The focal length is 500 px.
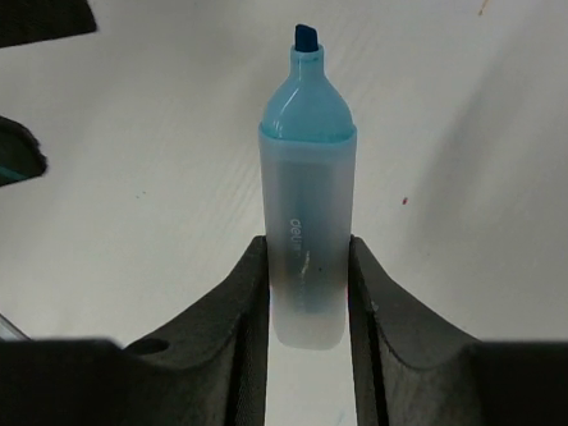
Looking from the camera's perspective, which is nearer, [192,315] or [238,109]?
[192,315]

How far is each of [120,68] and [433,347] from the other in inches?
9.91

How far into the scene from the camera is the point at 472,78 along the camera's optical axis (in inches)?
8.61

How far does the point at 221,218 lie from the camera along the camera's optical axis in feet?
0.891

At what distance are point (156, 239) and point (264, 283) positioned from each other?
18.4 cm

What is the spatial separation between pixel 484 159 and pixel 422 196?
33 mm

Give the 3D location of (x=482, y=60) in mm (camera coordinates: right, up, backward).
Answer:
(90, 68, -216)

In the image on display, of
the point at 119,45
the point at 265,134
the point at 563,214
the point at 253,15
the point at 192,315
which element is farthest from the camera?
the point at 119,45

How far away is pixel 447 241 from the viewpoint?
0.235 metres

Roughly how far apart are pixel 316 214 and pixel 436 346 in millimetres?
58

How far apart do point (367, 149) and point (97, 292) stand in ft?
0.597

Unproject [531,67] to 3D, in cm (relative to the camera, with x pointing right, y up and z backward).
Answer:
(10.9, 6.4, -21.0)

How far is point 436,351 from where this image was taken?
71 millimetres

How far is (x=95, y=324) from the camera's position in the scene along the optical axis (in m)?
0.311

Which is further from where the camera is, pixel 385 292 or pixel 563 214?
pixel 563 214

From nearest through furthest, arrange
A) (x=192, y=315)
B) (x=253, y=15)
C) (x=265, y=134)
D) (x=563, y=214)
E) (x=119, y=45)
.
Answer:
(x=192, y=315) < (x=265, y=134) < (x=563, y=214) < (x=253, y=15) < (x=119, y=45)

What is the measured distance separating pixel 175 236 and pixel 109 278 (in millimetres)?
53

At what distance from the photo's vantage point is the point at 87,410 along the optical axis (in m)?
0.037

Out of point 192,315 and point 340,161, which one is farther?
point 340,161

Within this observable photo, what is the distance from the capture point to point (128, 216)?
11.44 inches

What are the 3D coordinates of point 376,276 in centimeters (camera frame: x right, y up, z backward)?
(2.1, -1.4, -11.1)

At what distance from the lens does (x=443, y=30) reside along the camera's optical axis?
219 millimetres

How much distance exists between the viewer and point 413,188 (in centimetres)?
23.6
